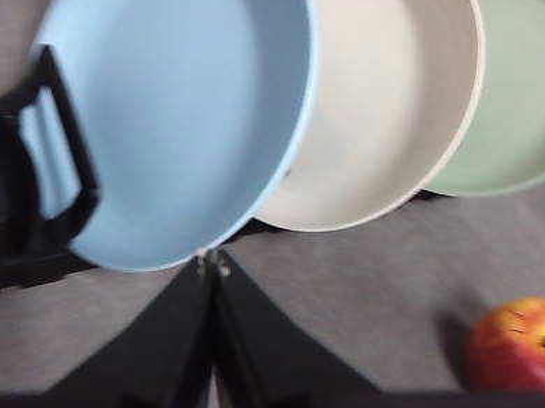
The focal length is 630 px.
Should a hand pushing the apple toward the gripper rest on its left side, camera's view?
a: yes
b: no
b

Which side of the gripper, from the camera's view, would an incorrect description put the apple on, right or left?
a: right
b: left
b

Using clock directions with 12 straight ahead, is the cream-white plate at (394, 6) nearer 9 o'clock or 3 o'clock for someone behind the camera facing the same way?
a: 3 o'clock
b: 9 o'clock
a

